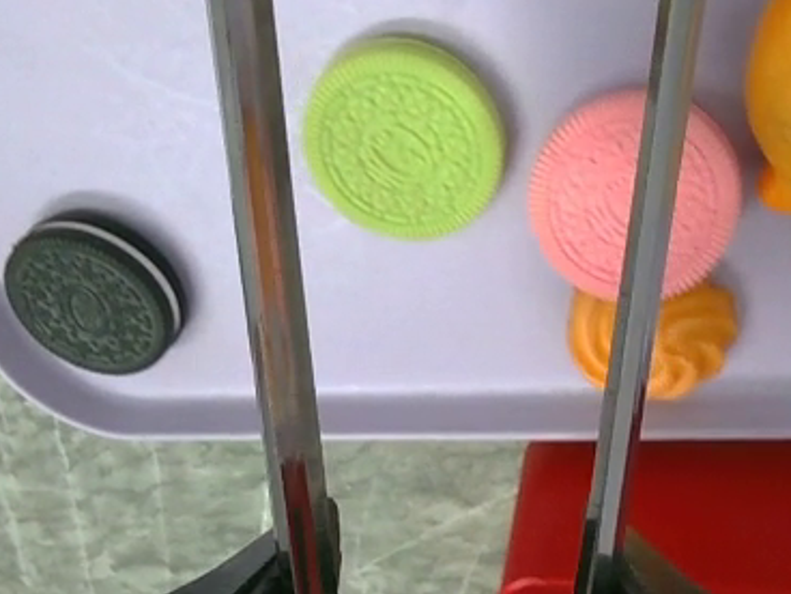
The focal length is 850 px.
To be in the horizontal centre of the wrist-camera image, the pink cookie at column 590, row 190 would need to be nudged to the left.
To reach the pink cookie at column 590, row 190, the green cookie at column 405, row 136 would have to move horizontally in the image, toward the right.
